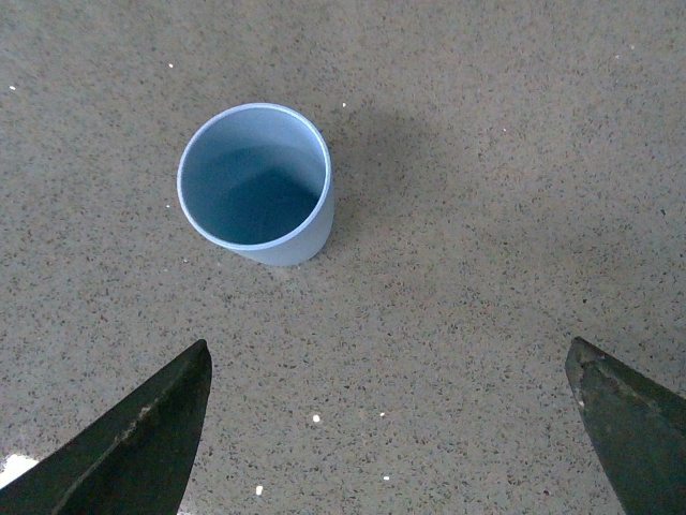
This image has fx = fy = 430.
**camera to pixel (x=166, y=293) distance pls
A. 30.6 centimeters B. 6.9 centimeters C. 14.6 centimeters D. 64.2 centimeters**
A. 30.6 centimeters

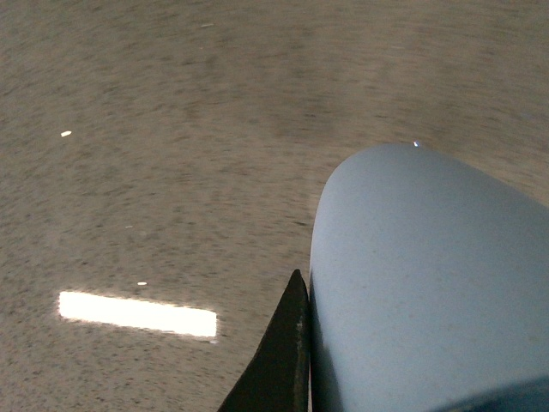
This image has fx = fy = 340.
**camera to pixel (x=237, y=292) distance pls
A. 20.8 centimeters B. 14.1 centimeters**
A. 20.8 centimeters

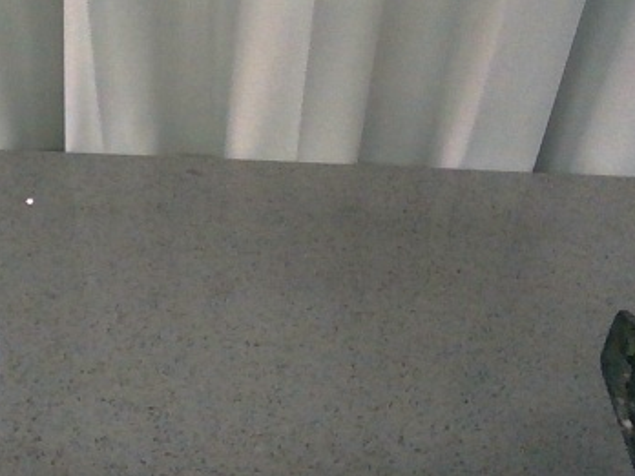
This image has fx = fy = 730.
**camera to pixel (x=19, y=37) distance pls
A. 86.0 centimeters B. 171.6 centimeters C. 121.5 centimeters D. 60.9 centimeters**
D. 60.9 centimeters

